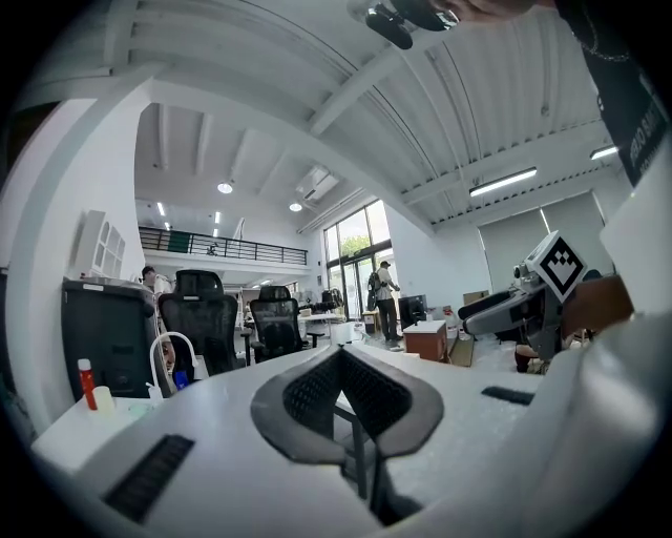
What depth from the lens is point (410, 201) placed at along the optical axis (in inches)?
97.36

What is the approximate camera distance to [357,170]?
1683 mm

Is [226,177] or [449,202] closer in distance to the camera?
[449,202]

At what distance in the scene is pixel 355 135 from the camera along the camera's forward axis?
1426mm

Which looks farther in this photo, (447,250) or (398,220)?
(398,220)

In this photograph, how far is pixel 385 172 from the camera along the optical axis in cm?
203.9

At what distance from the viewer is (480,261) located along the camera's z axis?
122.27 inches

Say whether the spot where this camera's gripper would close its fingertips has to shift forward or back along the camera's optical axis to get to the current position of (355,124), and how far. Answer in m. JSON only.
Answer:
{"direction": "forward", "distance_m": 1.193}

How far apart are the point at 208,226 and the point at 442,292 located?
9152 millimetres

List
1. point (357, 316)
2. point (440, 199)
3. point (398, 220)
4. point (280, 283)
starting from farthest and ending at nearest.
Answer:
point (280, 283)
point (357, 316)
point (398, 220)
point (440, 199)

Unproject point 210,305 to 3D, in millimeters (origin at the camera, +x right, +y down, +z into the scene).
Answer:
(-757, 225, 785)

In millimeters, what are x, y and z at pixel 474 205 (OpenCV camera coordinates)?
(3257, -1488, 2957)

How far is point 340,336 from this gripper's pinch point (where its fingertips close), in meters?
4.29

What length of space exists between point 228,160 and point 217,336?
21.748 feet

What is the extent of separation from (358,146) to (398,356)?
6.975ft

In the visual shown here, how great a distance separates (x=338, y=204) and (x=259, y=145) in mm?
3564

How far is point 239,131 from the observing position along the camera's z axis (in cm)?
355.9

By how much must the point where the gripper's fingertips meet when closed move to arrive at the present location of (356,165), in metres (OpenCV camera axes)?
(0.206, -1.215, 1.505)

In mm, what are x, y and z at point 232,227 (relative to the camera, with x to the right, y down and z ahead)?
(-5008, -1918, 6652)

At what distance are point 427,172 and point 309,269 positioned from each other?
643.4cm

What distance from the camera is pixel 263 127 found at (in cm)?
101.5

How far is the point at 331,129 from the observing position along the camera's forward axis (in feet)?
4.39

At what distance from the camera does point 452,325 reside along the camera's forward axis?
2941mm

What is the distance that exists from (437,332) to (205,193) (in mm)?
8249

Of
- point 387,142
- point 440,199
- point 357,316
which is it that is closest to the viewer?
point 387,142

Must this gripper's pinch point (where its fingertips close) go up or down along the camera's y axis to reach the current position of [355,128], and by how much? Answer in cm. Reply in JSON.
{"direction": "up", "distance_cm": 152.0}

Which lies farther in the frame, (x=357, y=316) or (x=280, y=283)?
(x=280, y=283)
